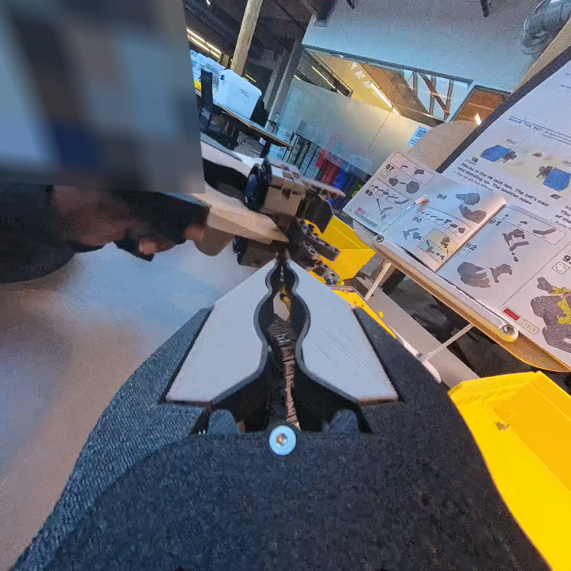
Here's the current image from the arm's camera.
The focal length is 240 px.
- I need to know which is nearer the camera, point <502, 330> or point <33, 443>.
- point <33, 443>
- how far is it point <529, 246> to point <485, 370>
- 2480 millimetres
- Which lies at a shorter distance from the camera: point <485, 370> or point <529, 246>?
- point <529, 246>
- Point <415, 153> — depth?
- 392 millimetres
